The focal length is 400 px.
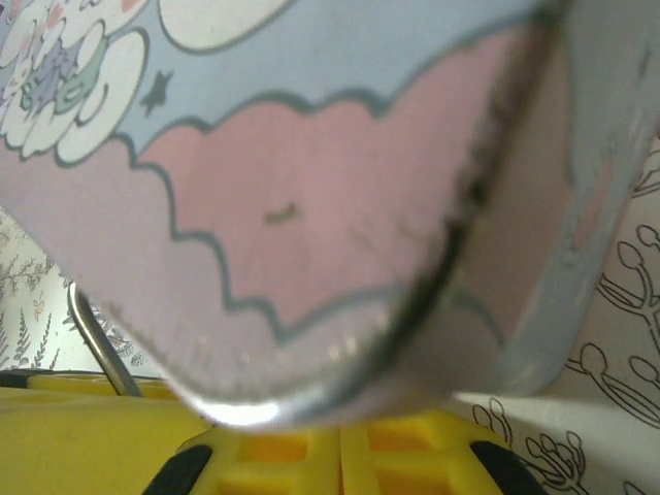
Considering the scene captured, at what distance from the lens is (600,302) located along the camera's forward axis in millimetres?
77

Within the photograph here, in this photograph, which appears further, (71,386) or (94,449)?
(71,386)

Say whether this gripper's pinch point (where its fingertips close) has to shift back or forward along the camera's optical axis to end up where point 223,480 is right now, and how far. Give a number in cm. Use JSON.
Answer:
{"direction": "back", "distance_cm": 3.7}

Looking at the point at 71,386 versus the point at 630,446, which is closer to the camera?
the point at 630,446

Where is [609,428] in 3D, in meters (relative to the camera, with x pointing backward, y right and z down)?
(-0.071, 0.049, 0.032)

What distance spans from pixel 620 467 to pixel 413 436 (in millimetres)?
36

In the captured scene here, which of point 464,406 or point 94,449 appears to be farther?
point 464,406

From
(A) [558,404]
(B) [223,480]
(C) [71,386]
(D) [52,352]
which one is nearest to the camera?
(B) [223,480]

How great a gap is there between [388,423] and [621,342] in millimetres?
46

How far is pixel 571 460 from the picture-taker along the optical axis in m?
0.072

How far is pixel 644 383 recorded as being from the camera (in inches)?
2.76

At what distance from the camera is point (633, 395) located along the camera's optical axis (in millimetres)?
70

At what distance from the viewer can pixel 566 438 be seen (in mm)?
74

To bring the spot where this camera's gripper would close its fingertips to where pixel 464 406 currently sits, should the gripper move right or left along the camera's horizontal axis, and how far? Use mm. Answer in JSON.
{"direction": "right", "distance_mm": 27}

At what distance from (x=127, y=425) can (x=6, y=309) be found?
25.4 centimetres

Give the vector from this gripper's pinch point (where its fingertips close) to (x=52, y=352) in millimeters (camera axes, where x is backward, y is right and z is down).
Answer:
(-108, -143, 17)

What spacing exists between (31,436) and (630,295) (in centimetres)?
10.5

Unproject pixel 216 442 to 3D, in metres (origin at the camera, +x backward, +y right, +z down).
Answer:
(-0.065, -0.019, 0.032)

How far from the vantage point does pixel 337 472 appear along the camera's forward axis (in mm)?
57

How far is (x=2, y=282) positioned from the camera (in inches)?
10.80

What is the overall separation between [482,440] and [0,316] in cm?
30.7

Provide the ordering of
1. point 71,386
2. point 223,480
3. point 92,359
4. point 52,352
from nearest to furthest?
point 223,480 → point 71,386 → point 92,359 → point 52,352

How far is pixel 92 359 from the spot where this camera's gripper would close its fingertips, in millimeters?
137

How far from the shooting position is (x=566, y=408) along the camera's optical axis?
75 mm

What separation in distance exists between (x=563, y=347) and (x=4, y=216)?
0.393m

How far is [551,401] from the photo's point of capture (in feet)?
0.253

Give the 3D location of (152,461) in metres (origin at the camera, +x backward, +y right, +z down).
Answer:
(-0.067, -0.030, 0.036)
